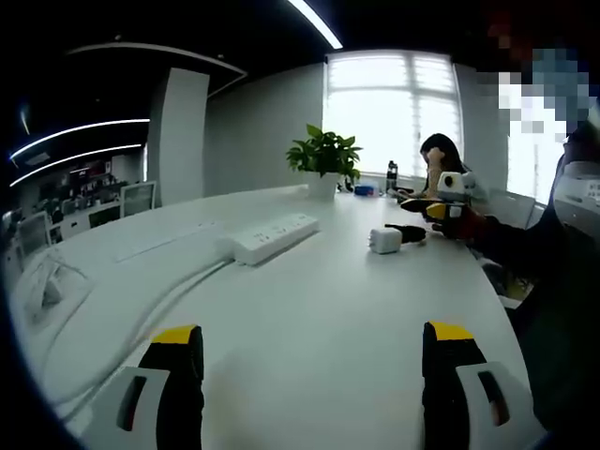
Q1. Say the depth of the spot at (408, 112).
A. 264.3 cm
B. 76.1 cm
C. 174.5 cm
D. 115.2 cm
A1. C

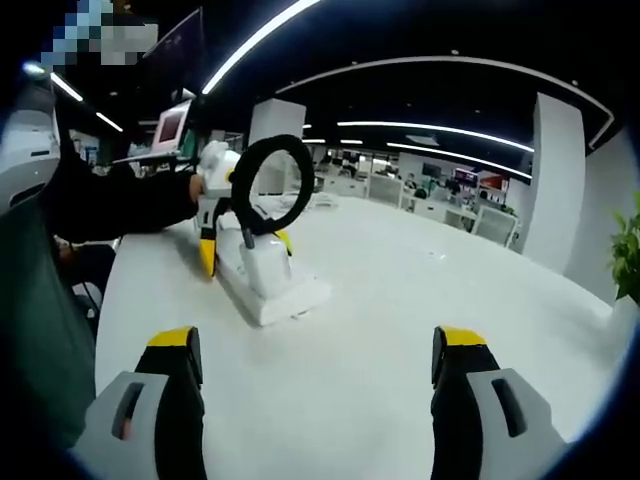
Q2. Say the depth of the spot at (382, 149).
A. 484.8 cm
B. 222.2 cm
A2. A

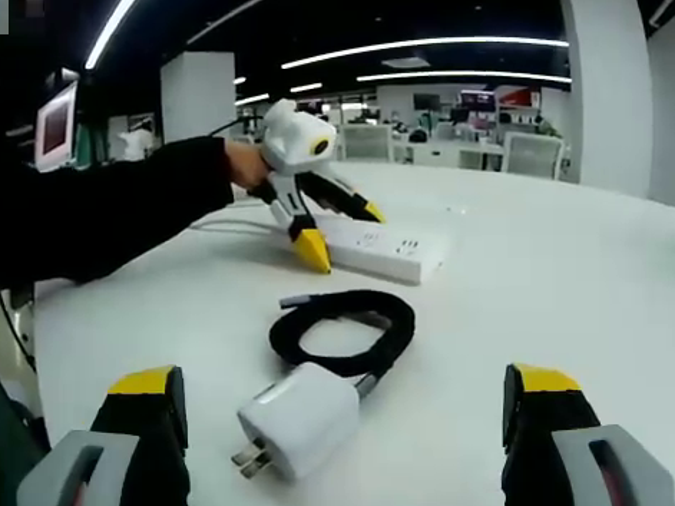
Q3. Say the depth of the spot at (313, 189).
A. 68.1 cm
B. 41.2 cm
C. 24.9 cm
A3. B

